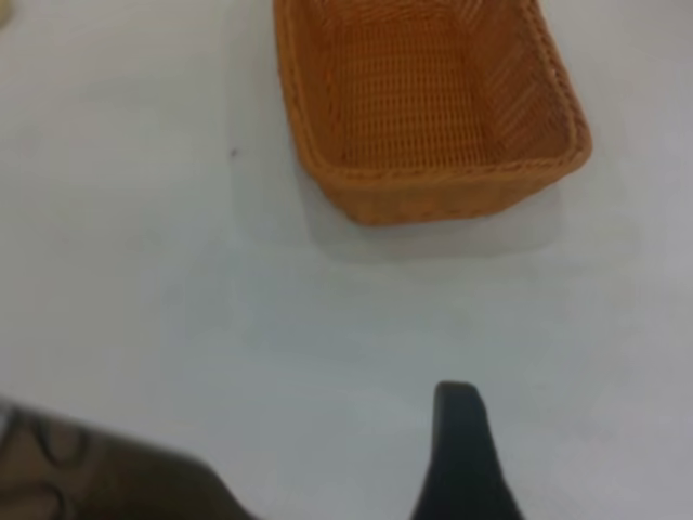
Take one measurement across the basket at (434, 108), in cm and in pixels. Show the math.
Real size ≈ 20.0 cm
Opposite edges: (288, 112), (582, 112)
Size in pixels = 582 - 288 = 294 px
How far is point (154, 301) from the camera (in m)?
0.482
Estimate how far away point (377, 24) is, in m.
0.621
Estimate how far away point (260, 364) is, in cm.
45.7
